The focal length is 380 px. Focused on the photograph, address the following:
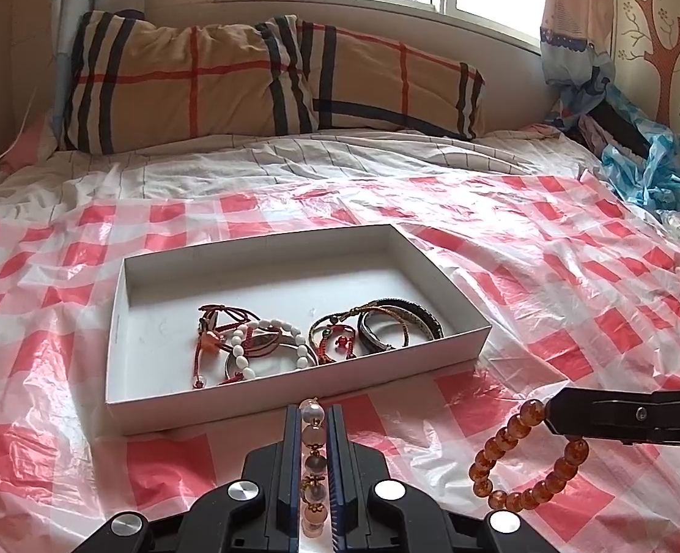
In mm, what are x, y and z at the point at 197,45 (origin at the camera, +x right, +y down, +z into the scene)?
(-334, -591, 768)

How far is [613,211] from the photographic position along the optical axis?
27.17 inches

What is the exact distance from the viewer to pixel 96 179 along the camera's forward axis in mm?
618

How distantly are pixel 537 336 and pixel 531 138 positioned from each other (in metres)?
1.10

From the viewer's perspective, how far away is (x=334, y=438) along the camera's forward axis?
9.8cm

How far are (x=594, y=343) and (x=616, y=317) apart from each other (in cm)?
7.1

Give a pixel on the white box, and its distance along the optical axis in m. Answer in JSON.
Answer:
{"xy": [457, 345], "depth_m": 0.283}

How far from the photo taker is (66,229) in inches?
17.80

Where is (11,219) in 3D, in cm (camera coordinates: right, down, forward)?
(-55.5, -12.1, 46.1)

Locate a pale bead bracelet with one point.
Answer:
(313, 462)

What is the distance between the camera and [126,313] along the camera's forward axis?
299mm

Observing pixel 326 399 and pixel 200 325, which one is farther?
pixel 200 325

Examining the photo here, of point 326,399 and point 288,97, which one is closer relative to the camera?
point 326,399

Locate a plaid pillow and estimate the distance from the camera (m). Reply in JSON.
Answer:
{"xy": [248, 83], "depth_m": 0.816}

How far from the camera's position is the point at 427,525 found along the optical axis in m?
0.06

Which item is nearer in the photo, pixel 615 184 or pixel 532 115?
pixel 615 184

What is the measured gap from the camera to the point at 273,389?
0.23m

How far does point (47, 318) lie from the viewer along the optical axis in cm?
26.7

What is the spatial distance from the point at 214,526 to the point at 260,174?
699 mm

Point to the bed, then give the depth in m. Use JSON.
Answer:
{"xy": [3, 217], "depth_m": 0.462}

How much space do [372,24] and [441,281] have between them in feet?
3.31
